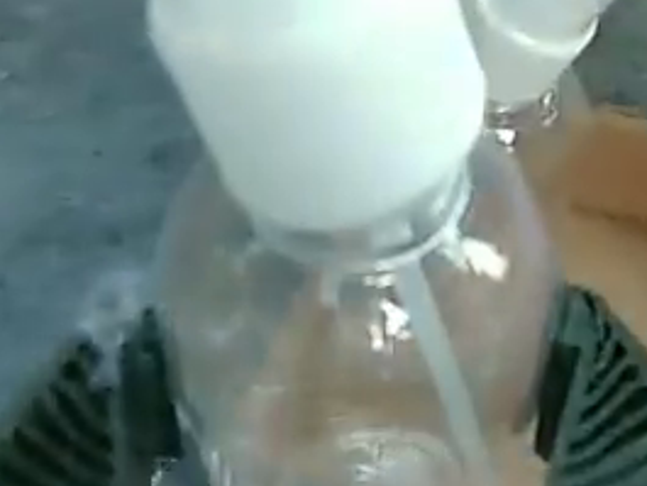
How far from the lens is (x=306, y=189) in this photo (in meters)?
0.081

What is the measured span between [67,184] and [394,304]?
0.216 m

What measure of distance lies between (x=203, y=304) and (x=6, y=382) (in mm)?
185

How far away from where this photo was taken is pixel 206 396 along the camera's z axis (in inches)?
4.56

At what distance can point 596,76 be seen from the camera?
0.310 m

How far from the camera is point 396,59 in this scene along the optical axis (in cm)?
7.4

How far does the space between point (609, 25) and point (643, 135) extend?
0.070m

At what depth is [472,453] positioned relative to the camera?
0.121m

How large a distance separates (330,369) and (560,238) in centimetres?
18.7

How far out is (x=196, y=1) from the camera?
0.227ft

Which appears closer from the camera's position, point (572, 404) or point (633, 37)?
point (572, 404)

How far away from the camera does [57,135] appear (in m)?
0.312

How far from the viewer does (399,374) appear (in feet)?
0.360

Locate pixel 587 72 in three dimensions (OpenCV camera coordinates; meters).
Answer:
(0.076, -0.049, 0.311)

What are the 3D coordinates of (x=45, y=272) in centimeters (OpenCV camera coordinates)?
(-7.2, 0.7, 29.3)

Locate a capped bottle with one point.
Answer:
[321, 284]

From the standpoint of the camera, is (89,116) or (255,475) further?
(89,116)
